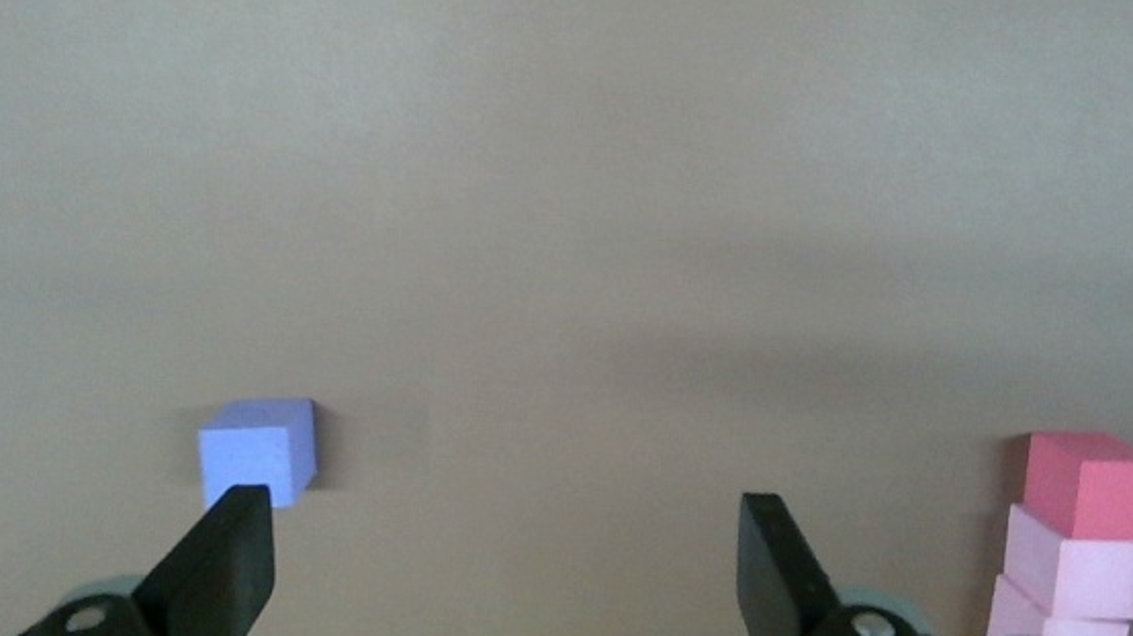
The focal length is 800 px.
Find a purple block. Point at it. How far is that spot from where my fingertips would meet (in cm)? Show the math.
Where the fingertips would meet: at (506, 533), depth ≈ 16.4 cm
Purple block: at (258, 455), depth ≈ 54.7 cm
Ahead = object depth - fingertip depth = 54.7 - 16.4 = 38.3 cm
Right of the fingertips ≈ -19.6 cm
Down from the fingertips ≈ 9.1 cm
Straight-line distance = √(ahead² + right² + down²) = √(38.3² + (-19.6)² + 9.1²) = 44.0 cm
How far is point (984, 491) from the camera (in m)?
0.621
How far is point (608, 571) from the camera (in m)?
0.623
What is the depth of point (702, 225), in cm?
59.2
